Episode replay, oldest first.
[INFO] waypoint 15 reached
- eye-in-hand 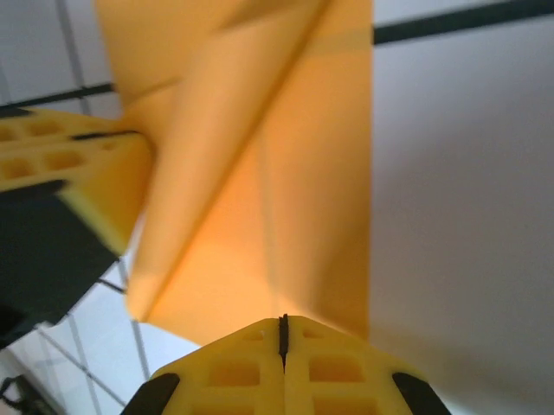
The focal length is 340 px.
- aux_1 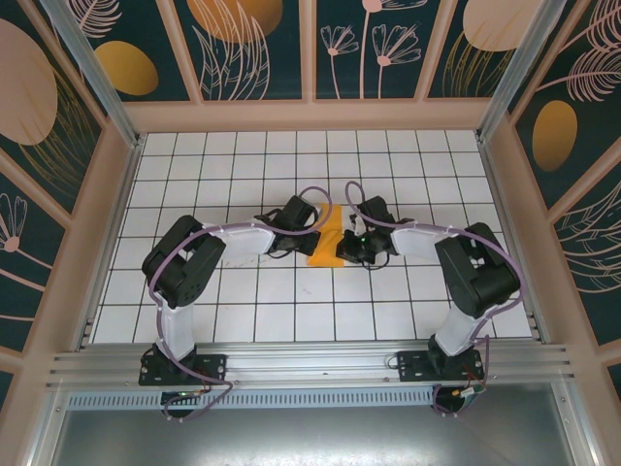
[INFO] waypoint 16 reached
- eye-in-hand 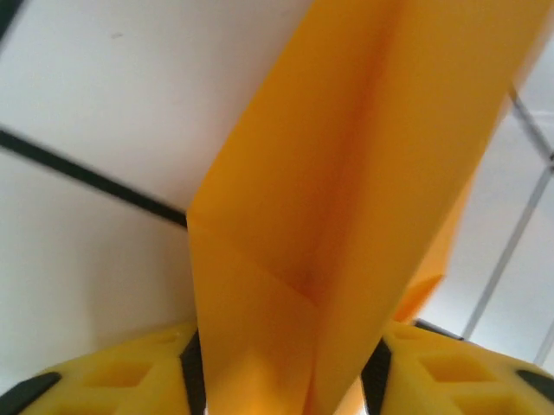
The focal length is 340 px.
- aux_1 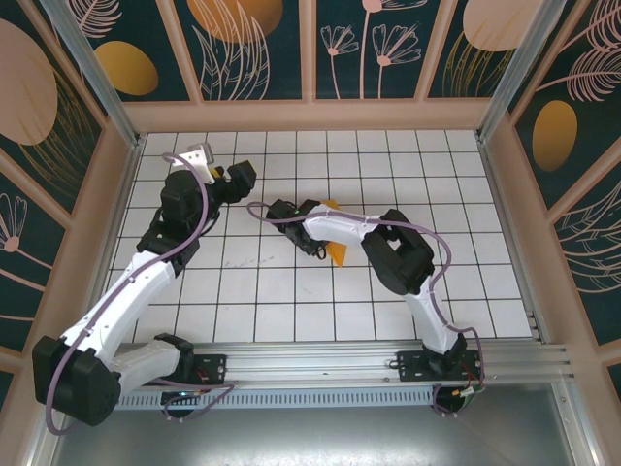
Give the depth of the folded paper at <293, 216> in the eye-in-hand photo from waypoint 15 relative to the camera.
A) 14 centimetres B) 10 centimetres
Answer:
B
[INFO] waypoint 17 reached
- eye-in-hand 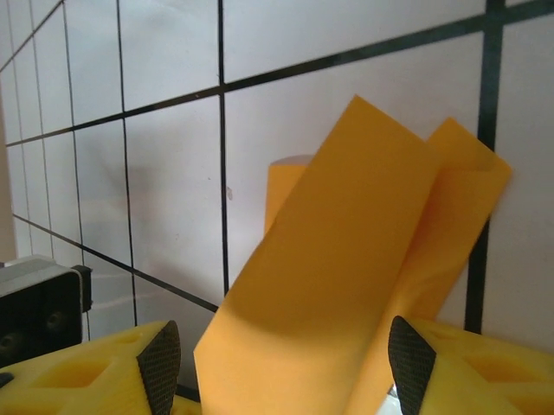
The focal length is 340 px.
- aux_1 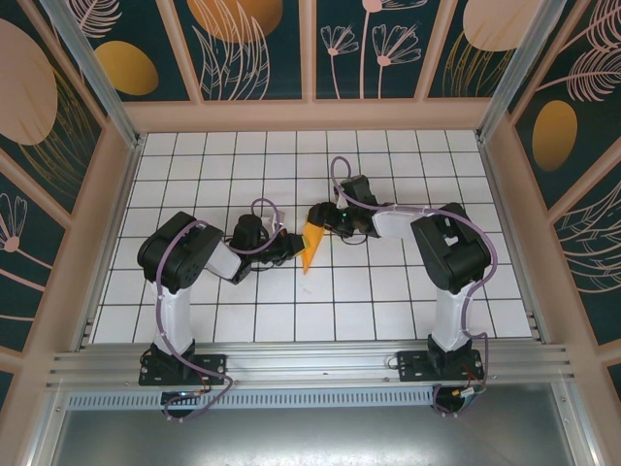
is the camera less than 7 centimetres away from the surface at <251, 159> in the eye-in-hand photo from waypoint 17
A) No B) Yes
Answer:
A
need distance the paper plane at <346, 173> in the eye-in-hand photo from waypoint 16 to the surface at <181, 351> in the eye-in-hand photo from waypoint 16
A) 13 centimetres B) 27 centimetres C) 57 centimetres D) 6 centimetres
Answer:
D
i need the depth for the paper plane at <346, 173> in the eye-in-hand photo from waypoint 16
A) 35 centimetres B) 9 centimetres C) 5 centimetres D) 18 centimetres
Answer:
B
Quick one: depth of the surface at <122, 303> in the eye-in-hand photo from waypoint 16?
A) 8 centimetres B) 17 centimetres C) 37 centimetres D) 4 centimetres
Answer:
A
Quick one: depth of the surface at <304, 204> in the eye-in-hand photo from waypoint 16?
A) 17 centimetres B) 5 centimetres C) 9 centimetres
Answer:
C
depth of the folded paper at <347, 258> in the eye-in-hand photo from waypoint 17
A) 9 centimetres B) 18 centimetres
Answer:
A
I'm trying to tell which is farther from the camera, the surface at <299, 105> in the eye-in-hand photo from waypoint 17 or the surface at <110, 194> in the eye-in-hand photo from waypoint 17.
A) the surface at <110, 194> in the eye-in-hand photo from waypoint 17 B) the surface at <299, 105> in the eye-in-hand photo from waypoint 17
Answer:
A
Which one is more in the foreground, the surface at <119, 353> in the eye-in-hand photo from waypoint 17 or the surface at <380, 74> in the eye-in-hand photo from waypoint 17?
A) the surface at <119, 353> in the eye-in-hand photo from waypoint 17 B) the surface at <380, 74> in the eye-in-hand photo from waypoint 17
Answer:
A
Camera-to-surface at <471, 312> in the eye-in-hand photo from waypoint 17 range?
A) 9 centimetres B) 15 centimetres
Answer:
A
